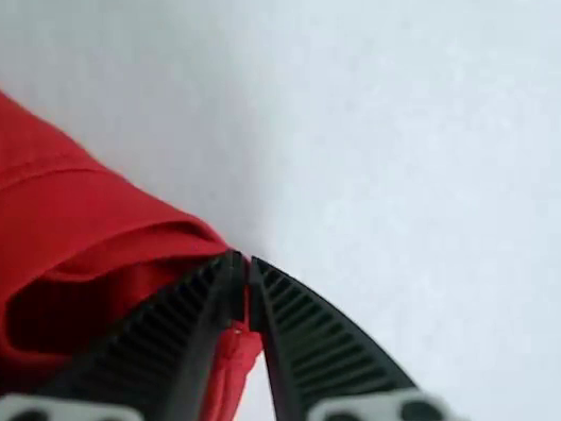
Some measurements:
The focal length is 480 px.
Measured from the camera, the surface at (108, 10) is 4.7 in away.
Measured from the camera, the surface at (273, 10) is 5.0 in away.
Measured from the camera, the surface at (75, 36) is 4.7 in away.
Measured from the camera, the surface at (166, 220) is 4.8 in away.
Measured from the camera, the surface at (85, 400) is 3.1 in away.
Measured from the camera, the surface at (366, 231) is 5.6 in away.
